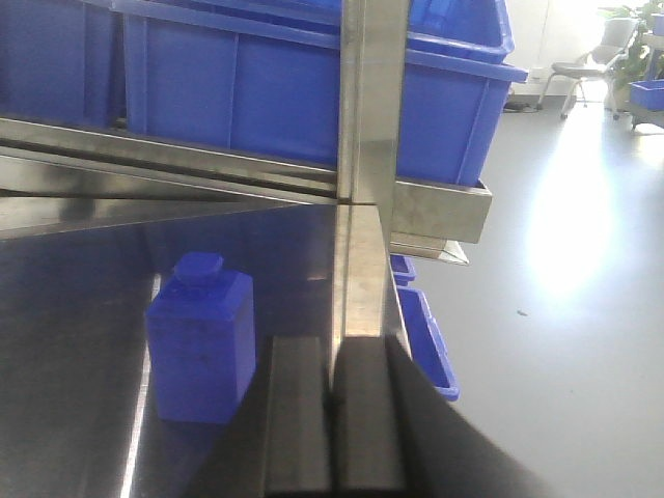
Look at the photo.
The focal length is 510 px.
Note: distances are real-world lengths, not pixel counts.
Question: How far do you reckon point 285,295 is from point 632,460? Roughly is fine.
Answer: ~1187 mm

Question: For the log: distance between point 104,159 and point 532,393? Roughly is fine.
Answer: ~1242 mm

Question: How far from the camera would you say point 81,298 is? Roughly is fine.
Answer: ~390 mm

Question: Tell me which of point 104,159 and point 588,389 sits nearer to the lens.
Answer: Point 104,159

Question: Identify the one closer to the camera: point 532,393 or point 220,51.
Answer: Point 220,51

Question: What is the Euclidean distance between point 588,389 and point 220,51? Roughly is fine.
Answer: ~1331 mm

